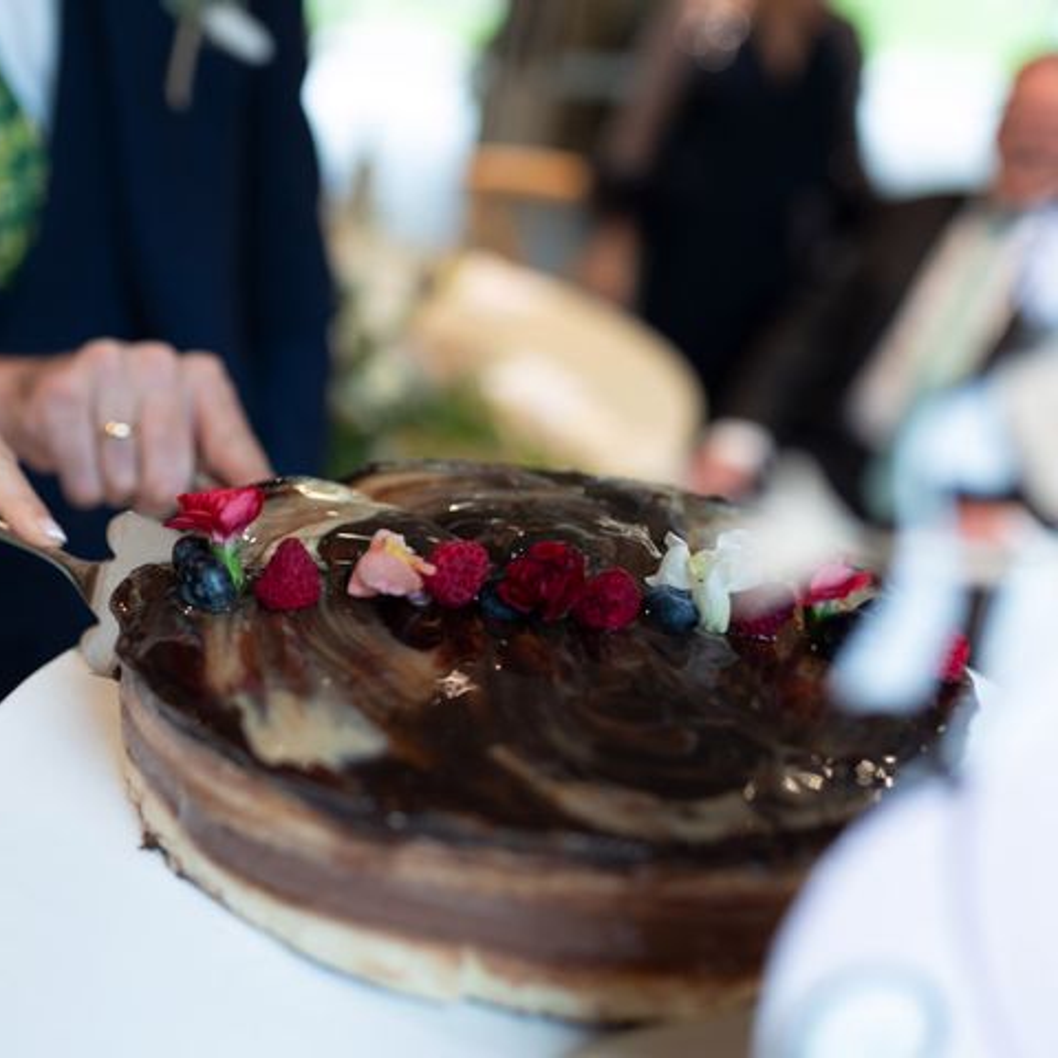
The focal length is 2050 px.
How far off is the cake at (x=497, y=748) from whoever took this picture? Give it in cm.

60.8 centimetres.

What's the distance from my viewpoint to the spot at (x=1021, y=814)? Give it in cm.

Around 47.0 centimetres.

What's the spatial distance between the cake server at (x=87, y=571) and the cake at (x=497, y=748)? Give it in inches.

It comes to 6.8 inches.

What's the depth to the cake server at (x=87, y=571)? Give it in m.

Close to 0.706 metres.

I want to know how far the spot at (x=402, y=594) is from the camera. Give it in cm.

It's 67.1 centimetres away.

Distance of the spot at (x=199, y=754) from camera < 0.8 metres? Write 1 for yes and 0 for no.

1

